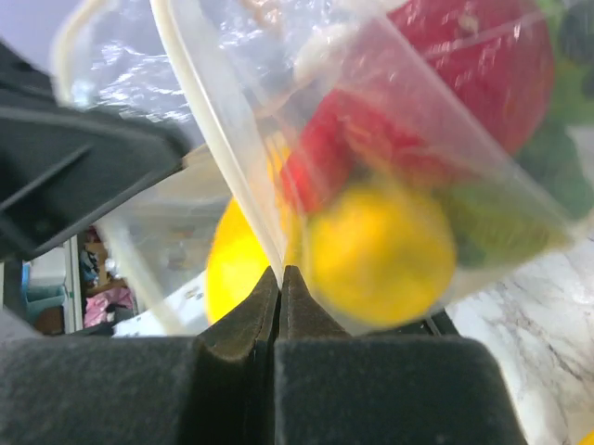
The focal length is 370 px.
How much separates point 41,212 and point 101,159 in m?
0.047

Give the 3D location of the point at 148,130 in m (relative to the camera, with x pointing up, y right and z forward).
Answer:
(0.033, -0.053, 0.129)

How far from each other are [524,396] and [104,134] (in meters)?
0.368

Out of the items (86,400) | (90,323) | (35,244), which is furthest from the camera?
(90,323)

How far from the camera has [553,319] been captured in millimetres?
294

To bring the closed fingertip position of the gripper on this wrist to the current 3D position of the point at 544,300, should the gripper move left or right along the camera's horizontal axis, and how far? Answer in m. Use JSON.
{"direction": "right", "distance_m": 0.209}

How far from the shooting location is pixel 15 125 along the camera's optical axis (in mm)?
135

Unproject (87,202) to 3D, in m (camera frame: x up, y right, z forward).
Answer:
(0.009, -0.087, 0.148)

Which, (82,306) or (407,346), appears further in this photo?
(82,306)

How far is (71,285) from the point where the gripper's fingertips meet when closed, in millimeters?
2268

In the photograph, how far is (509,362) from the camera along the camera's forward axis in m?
0.321

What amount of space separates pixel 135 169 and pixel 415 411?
5.18 inches

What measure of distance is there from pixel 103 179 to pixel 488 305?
13.02 inches

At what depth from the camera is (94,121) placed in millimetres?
129

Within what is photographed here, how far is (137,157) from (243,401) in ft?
0.347

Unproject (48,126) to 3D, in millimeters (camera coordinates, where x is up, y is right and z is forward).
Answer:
(36, -92, 132)

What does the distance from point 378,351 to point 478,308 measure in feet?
1.169

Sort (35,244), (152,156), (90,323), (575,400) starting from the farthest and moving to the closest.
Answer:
(90,323) → (575,400) → (35,244) → (152,156)

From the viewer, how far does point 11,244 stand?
15.2 centimetres

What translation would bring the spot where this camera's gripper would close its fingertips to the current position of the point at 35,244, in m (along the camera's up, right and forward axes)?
(0.011, -0.105, 0.003)

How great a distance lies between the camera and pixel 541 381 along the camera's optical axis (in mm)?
300

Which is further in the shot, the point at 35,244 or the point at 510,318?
the point at 510,318

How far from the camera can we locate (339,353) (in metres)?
0.033

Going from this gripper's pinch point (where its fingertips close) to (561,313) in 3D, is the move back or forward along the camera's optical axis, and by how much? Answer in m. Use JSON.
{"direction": "forward", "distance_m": 0.141}

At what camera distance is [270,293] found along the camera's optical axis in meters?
0.110

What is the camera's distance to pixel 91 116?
0.431ft

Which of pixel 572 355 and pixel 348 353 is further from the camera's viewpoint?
pixel 572 355
